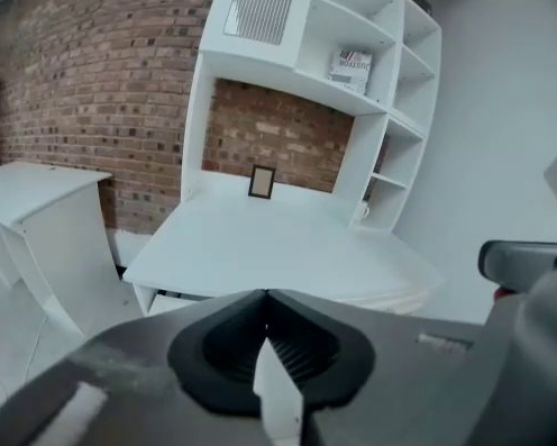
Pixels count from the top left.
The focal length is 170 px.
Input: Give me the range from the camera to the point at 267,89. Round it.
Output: Around 0.65 metres
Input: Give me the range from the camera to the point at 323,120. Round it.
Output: Around 0.78 metres
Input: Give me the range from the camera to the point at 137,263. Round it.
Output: Around 0.28 metres
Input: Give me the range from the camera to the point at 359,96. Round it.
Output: Around 0.48 metres
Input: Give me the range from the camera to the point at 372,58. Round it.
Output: Around 0.52 metres
